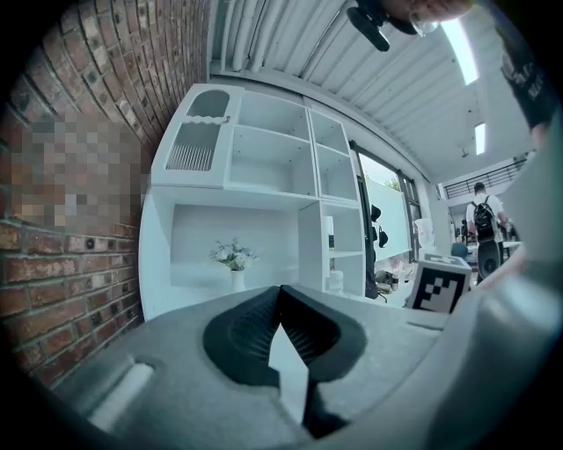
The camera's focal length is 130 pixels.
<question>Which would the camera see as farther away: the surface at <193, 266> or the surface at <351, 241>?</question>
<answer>the surface at <351, 241></answer>
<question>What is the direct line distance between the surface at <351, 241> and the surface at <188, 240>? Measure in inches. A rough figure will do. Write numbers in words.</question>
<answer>thirty-five inches</answer>
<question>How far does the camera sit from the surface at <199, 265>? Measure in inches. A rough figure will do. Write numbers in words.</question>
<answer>twenty-four inches</answer>
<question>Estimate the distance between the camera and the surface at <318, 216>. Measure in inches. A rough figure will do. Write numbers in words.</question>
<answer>twenty-three inches</answer>
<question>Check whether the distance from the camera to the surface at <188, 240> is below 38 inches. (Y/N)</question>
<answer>Y</answer>
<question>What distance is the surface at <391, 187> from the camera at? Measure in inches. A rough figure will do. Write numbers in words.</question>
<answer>eighty-six inches</answer>
